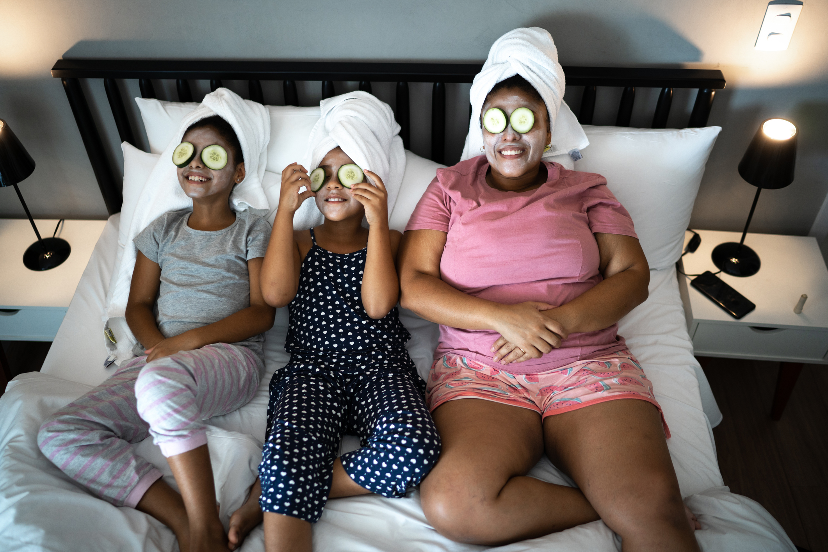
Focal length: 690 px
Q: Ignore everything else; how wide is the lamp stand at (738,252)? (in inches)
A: Close to 5.0 inches.
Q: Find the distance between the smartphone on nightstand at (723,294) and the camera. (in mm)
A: 1750 millimeters.
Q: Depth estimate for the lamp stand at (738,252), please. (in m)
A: The camera is 1.852 meters from the lamp stand at (738,252).
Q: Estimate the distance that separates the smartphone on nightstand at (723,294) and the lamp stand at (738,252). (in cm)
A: Somewhere around 17.4 centimeters.
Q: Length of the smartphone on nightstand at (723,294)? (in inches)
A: Somewhere around 6.2 inches.
